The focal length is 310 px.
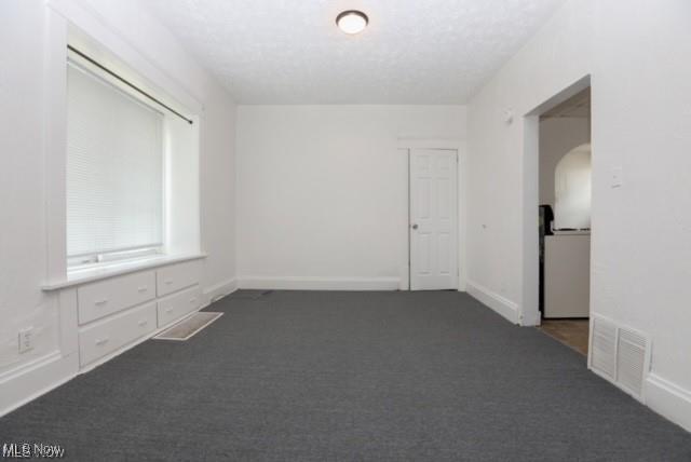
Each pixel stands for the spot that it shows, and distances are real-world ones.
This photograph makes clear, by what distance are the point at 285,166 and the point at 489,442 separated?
4101 millimetres

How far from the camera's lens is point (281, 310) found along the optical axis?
3.52 m

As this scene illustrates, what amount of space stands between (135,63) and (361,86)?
2.48m

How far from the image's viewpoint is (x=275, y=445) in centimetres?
133

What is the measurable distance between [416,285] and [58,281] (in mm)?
3957

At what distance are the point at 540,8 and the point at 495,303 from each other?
284 centimetres

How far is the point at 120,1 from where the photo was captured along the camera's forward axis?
2285mm

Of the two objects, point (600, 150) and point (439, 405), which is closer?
point (439, 405)

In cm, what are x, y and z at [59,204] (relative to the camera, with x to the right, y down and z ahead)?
(-171, -16, 186)

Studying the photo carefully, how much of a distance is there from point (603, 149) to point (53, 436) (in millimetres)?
3341

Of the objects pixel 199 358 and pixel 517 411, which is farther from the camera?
pixel 199 358

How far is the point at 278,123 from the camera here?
4645 millimetres

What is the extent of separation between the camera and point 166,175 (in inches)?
136

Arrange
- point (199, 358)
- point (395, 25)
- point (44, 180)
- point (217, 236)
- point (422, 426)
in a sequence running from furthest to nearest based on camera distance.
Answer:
point (217, 236)
point (395, 25)
point (199, 358)
point (44, 180)
point (422, 426)

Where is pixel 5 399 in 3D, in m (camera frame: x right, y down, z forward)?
(-1.67, 0.83, 1.53)

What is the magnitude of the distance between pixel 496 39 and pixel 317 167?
2659 millimetres

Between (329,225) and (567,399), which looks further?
(329,225)

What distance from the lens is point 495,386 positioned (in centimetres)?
182

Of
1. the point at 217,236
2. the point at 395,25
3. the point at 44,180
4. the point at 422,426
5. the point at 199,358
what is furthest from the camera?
the point at 217,236

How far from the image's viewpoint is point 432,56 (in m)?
3.28

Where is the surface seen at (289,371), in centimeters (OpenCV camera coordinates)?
(-36, 91, 201)

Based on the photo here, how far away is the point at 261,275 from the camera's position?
466 cm

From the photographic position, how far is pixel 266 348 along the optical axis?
7.89 ft
